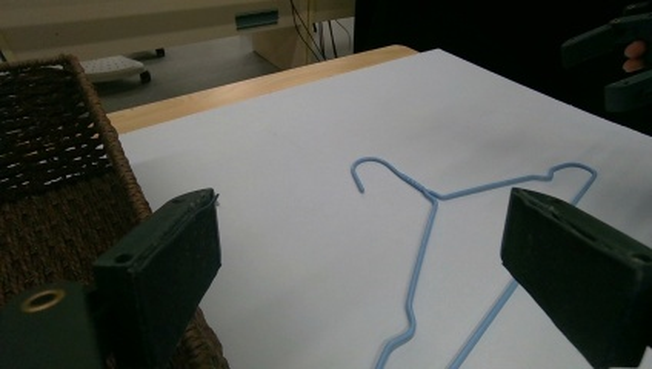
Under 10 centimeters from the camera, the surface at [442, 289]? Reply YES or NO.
NO
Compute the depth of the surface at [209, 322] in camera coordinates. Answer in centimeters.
23.8
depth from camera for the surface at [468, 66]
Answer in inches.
24.5
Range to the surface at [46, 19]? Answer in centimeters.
104.4
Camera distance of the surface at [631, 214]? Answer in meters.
0.350
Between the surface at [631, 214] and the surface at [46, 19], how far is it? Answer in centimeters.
149.4
